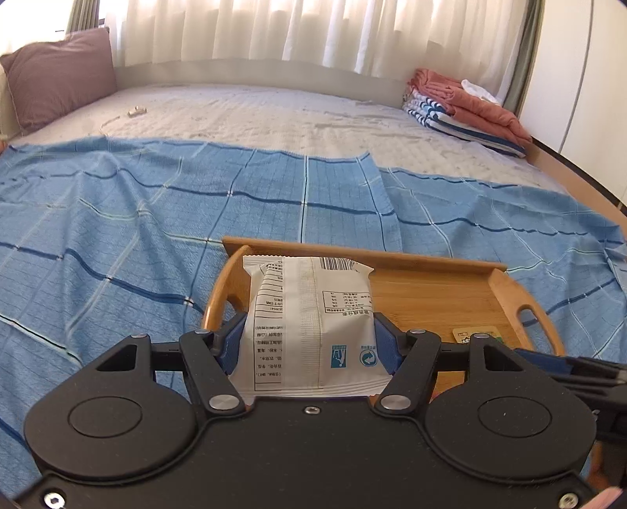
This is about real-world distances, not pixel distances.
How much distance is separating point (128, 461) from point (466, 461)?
6.3cm

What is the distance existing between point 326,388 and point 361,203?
0.340 m

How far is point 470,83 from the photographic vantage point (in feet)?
3.747

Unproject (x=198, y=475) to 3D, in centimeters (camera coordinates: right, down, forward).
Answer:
(-2.0, 4.0, 3.7)

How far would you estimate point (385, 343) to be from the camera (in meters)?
0.114

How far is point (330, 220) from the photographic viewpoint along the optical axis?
1.278ft

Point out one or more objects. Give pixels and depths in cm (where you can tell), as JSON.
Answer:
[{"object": "mauve pillow", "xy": [55, 74]}, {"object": "blue checked cloth", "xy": [117, 219], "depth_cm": 31.8}, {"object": "wooden tray", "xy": [439, 291], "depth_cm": 31.1}, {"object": "white snack packet", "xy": [309, 325], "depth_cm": 13.0}]

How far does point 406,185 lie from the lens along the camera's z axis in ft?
1.793

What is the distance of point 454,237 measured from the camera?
40.3cm

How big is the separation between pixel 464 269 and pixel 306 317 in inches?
11.25

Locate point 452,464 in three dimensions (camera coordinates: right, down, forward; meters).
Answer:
(0.026, 0.041, 0.039)

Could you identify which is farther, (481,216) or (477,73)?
(477,73)

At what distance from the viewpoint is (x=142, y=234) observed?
301 mm

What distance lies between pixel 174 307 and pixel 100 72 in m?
1.409

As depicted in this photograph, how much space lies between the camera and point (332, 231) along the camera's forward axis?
0.377m

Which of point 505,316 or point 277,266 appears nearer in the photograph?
point 277,266

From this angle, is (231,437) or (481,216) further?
(481,216)

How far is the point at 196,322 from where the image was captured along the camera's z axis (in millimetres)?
226
